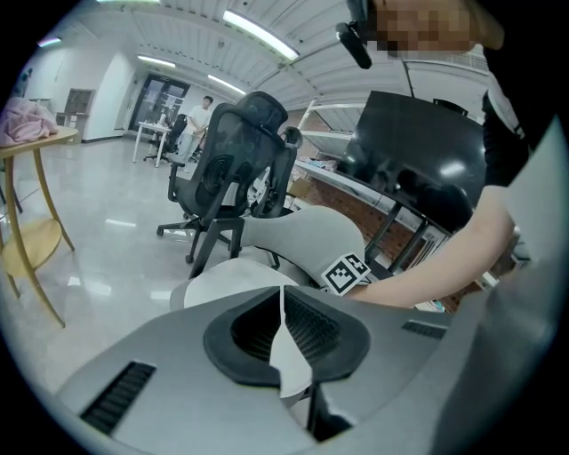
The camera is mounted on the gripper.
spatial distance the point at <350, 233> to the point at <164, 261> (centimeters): 109.8
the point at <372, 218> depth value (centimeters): 143.9
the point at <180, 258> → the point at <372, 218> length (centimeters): 194.4
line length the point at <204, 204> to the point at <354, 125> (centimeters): 203.3
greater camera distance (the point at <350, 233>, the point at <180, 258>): point at <180, 258>
